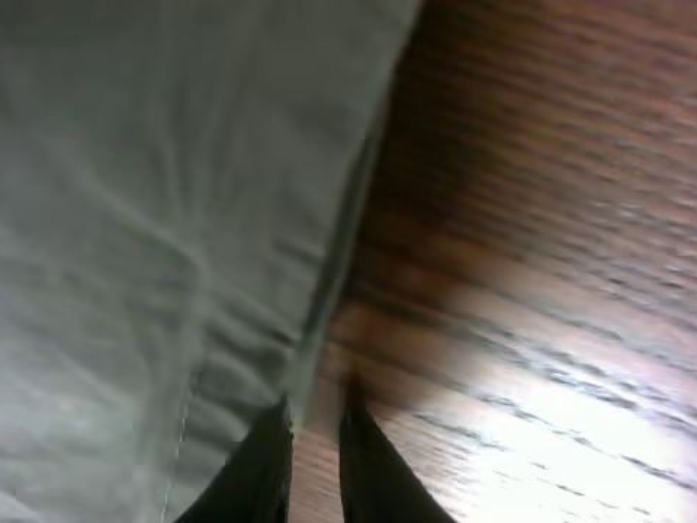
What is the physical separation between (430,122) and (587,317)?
0.042 meters

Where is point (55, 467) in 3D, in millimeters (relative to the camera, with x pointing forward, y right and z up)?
(119, -78, -55)

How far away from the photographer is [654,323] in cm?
8.1

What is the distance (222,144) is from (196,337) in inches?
1.60

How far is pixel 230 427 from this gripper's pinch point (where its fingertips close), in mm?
21

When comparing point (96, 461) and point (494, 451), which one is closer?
point (494, 451)

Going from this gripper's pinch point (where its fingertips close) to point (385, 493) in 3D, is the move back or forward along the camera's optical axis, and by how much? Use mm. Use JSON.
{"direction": "back", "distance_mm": 33}

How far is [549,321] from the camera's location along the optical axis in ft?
0.276

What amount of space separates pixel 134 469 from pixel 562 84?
123 millimetres

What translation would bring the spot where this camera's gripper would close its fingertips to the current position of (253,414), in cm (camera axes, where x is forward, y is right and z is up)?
(0.6, -1.3, 0.1)

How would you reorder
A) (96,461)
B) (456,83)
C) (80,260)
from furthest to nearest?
(96,461), (80,260), (456,83)

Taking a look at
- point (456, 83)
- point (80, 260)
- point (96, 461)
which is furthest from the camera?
point (96, 461)

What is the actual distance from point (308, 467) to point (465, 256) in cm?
5.9

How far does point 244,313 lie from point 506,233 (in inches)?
1.98

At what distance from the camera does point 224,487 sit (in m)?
0.061

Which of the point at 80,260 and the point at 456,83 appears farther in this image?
the point at 80,260

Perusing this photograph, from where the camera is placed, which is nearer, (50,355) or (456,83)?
(456,83)

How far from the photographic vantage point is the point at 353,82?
2.94 inches

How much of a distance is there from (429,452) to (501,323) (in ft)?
0.105

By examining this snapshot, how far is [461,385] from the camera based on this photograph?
91 mm

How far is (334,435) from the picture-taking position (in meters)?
0.099

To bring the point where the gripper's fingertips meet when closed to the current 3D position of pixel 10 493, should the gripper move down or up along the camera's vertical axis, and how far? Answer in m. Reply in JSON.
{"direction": "down", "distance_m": 0.031}

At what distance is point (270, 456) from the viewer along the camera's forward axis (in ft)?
0.231

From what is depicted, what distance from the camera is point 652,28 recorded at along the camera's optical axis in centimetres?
6.8

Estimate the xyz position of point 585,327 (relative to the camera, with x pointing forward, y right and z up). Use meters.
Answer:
(0.083, 0.040, -0.011)

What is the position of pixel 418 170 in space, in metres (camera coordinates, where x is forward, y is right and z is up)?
(0.078, 0.011, 0.015)

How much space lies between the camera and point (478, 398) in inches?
3.58
